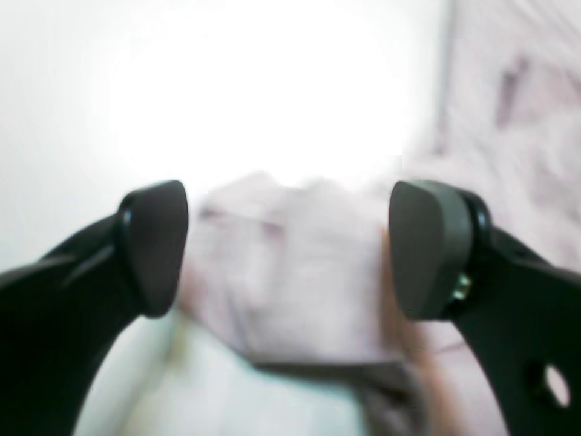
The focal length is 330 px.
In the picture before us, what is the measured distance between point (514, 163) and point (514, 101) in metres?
0.05

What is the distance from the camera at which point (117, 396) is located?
0.550 ft

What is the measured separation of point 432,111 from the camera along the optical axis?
0.740 feet

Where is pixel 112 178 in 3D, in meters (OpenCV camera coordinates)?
(-0.099, -0.022, 0.182)

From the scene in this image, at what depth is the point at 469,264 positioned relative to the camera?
75 millimetres

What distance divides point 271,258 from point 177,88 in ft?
0.38

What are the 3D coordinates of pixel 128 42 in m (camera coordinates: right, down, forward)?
(-0.096, -0.104, 0.195)

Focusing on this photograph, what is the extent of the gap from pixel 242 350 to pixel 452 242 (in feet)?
0.46

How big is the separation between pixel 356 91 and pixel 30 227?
20.5 cm

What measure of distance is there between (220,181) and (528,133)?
0.716 ft

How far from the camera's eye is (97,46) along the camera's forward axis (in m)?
0.19

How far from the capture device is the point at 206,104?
0.651ft

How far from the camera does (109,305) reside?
73mm

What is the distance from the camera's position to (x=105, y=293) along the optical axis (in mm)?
72

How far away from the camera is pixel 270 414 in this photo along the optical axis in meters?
0.18

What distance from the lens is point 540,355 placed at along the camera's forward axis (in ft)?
0.20

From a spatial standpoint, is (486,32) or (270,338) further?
(486,32)

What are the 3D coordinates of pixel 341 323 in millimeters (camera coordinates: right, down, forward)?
(27, 56, 176)

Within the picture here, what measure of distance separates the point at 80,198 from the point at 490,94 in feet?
0.90
